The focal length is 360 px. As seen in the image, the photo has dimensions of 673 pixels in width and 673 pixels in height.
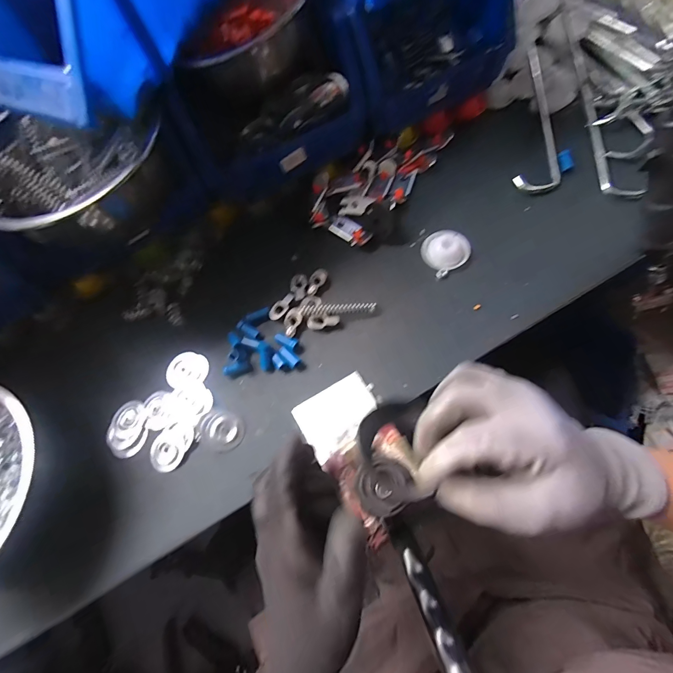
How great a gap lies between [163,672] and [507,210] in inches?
42.47

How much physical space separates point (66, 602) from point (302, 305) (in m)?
0.345

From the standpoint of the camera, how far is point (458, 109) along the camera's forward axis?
0.476 meters

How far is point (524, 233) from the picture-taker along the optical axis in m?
0.415

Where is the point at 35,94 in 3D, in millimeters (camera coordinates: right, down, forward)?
(-237, -190, 284)

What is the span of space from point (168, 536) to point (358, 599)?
8.29 inches

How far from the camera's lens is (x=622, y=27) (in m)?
0.467

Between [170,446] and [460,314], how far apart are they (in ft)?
1.078

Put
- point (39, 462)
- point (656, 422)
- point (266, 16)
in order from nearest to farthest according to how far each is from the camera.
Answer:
point (39, 462)
point (266, 16)
point (656, 422)

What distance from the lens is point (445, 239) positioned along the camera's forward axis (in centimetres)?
40.4

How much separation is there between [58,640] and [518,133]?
4.043 feet

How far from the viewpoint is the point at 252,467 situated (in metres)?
0.345

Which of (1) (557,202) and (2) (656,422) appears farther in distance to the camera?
(2) (656,422)

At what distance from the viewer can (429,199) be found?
1.461 ft

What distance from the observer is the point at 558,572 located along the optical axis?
1.284 feet

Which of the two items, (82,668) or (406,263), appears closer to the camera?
(406,263)

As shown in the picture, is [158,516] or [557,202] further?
[557,202]

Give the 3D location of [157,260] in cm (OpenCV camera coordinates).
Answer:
(-21.5, -9.1, 43.4)

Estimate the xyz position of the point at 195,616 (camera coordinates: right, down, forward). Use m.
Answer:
(-0.316, 0.626, 0.806)

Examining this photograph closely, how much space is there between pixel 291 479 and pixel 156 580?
79.9 cm

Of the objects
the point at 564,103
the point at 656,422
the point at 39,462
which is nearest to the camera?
the point at 39,462

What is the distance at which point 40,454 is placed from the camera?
30.8 centimetres

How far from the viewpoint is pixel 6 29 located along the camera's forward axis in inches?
11.94
